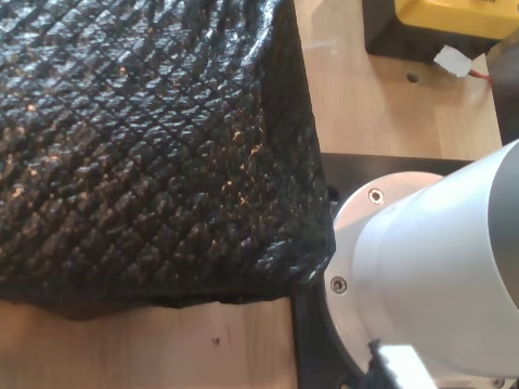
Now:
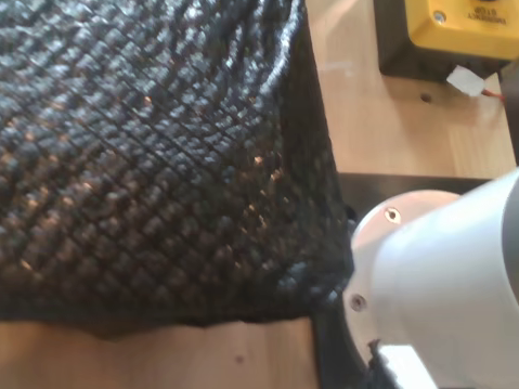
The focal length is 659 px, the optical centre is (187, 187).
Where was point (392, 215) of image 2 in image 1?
[376, 196]
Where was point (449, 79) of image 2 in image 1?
[436, 59]
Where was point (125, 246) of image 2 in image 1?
[95, 222]
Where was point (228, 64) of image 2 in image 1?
[208, 35]
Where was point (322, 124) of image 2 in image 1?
[304, 99]
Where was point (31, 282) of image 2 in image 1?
out of view
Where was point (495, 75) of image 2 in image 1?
[483, 55]
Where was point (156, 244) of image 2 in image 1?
[128, 220]
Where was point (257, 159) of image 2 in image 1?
[237, 133]
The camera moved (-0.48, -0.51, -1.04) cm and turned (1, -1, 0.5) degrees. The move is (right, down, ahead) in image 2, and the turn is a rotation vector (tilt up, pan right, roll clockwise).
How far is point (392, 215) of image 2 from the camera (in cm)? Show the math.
Match in image 1: (376, 196)
Lens distortion: small
Corrected for the turn = (376, 196) rotated by (-1, 1, -0.5) degrees = (389, 206)
Disparity in y = 206 - 215 = -9 px, too small to triangulate
Depth by eye ≈ 35.9 cm
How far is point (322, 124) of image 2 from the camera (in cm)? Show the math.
Match in image 1: (304, 99)
Lens distortion: small
Corrected for the turn = (304, 99) rotated by (-1, 1, -0.5) degrees = (315, 109)
Disparity in y = 109 - 124 = -15 px
Pixels from centre = 109 - 187 = -78 px
Depth = (focal length * move down - pixels from centre * move ahead) / disparity = (659 * (-0.51) - (-78) * (-1.04)) / (-15) = (-336.09 - 81.12) / (-15) = -417.21 / (-15) = 27.8 cm
